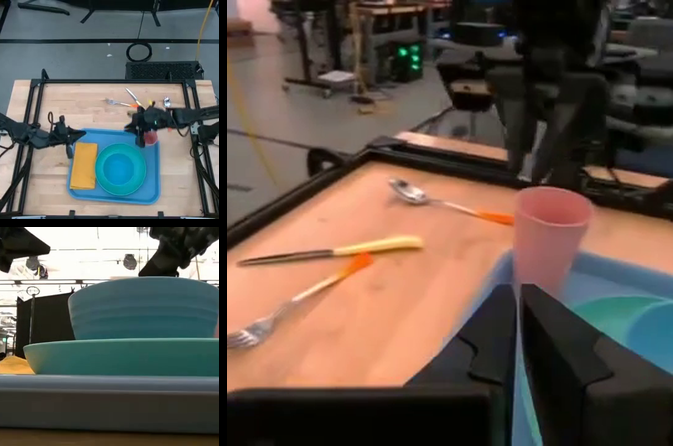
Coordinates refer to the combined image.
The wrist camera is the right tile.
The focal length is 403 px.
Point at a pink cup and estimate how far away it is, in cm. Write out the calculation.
Location: (553, 242)
Opposite edges: (515, 228), (579, 249)
Size in the image = √((579 − 515)² + (249 − 228)²) = 67 px
Real size ≈ 6.7 cm
Depth = focal length × real size ÷ size in the image = 403 × 6.7 ÷ 67 = 40.3 cm
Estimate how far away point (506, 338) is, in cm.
7.4
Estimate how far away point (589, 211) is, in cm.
40.5
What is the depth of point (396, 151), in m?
0.77
